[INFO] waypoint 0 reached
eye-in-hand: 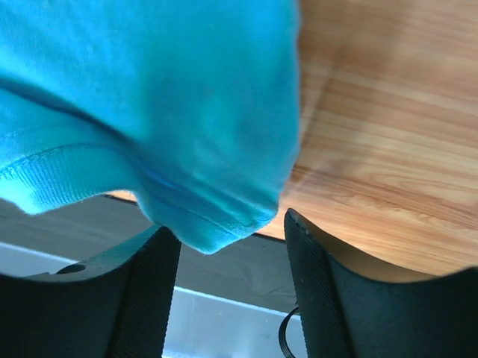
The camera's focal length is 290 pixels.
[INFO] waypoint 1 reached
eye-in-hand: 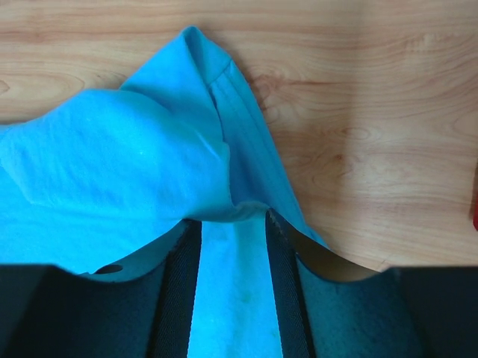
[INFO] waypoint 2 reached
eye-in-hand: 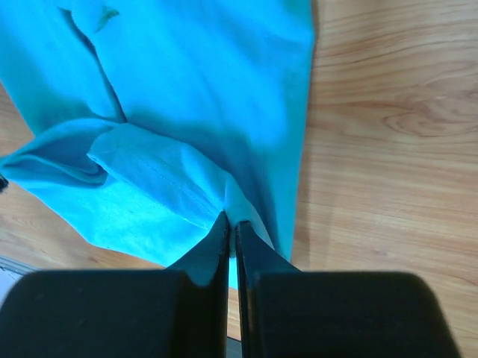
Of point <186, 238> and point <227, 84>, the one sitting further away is point <186, 238>.
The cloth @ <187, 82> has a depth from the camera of 14.8 centimeters.
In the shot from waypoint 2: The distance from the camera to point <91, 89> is 17.4 centimeters.
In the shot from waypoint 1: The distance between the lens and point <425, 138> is 13.4 centimeters.
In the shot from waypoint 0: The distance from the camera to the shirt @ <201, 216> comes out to 14.7 centimeters.
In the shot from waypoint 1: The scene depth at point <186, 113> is 15.3 centimeters.
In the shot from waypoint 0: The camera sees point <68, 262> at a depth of 28.0 centimeters.
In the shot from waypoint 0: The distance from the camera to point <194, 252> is 22.2 centimeters.
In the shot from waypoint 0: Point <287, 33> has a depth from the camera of 9.3 centimeters.
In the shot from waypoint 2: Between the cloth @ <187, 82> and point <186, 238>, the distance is 10.0 centimeters.
